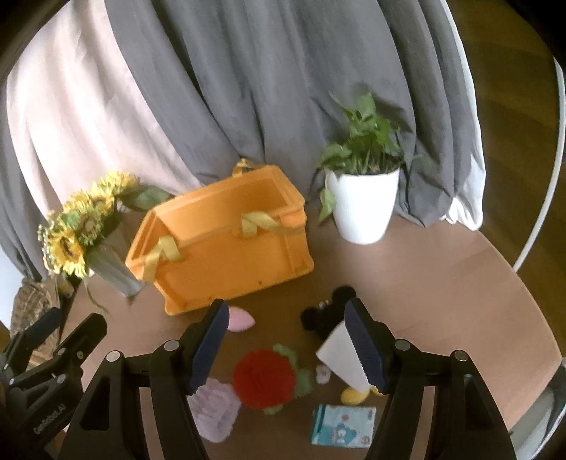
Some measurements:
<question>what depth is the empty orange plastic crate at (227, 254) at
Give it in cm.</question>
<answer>31.1 cm</answer>
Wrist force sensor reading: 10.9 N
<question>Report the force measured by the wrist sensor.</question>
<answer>The wrist sensor measures a force of 10.9 N.</answer>
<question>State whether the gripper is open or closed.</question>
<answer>It is open.</answer>
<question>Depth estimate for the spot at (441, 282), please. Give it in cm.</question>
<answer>30.5 cm</answer>
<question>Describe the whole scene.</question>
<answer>Black gripper parts reach in over a brown surface scattered with small objects, including a round red item, a dark item and some white ones. Behind them are an orange container, a leafy plant in a white pot and a bunch of yellow flowers. Grey and white curtains hang in the background.</answer>
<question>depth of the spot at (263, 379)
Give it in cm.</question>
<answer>20.2 cm</answer>
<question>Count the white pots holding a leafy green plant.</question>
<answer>There is one white pot holding a leafy green plant.</answer>
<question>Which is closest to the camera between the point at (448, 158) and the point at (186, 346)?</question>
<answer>The point at (186, 346)</answer>
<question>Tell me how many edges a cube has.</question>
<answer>A cube has twelve edges.</answer>
